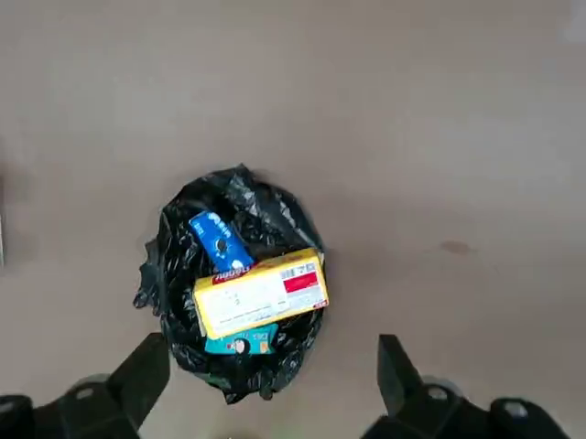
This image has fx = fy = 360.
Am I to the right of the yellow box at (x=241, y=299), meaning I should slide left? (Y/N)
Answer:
Y
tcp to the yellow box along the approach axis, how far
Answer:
0.387 m
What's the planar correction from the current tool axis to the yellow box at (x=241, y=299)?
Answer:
0.082 m left, 0.117 m down
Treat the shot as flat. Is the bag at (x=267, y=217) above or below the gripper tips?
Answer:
Above
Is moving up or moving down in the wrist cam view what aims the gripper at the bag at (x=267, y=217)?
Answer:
Up
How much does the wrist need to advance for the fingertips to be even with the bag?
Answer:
0.389 m
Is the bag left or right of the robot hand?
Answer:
Left
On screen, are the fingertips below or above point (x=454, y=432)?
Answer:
Above
